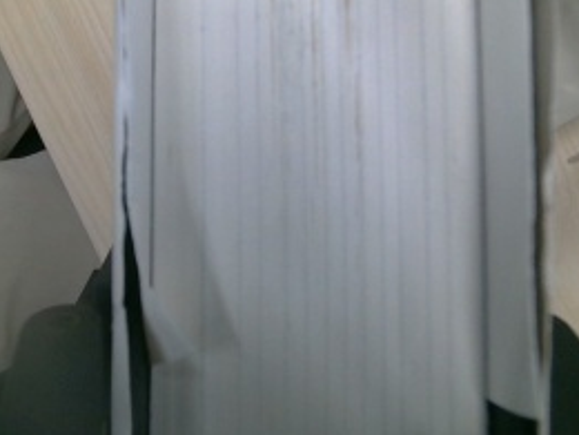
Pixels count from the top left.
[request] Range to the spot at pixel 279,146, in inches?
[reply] The camera is 2.6 inches from the spot at pixel 279,146.
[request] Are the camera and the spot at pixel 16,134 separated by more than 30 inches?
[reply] No
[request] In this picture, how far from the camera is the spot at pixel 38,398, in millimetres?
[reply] Looks like 57 millimetres.
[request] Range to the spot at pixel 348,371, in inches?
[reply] 2.7 inches.
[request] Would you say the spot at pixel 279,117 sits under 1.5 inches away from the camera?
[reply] No
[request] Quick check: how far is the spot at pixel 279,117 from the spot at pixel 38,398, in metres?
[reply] Best guess: 0.048 metres.
